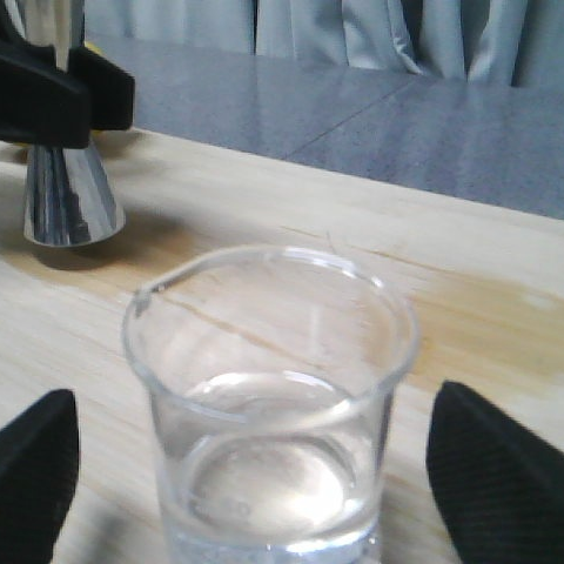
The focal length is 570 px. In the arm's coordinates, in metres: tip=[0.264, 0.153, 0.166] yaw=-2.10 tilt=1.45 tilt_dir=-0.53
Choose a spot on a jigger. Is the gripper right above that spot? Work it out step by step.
Jigger: pixel (73, 210)
Going straight down, the gripper lands at: (269, 524)
Gap right in the image ≈ -0.069 m
Gap up in the image ≈ 0.115 m
Image right, in the arm's axes = (cos(yaw), sin(yaw)) = (cos(-2.10), sin(-2.10)) = (-0.505, -0.863)
Image up, in the arm's axes = (-sin(yaw), cos(yaw)) = (0.863, -0.505)
Move = gap right × image right + gap up × image up = -0.069 × (-0.505, -0.863) + 0.115 × (0.863, -0.505) = (0.134, 0.001) m
New position = tip + move = (0.264, 0.153) + (0.134, 0.001) = (0.398, 0.154) m
Distance to move = √(0.134² + 0.001²) = 0.134 m
Lined up (within 0.02 m)? 0.134 ≥ 0.02, so no
